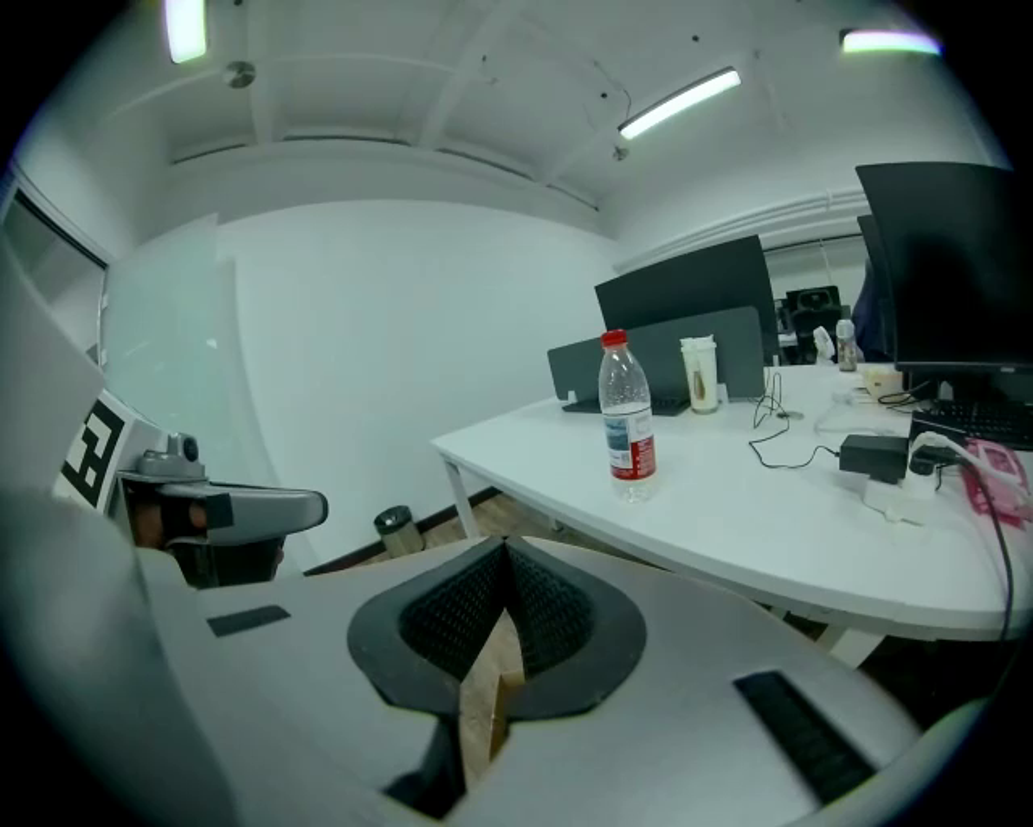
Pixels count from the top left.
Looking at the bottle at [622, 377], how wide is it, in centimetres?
5.9 centimetres
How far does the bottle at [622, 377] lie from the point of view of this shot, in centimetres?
28.0 centimetres
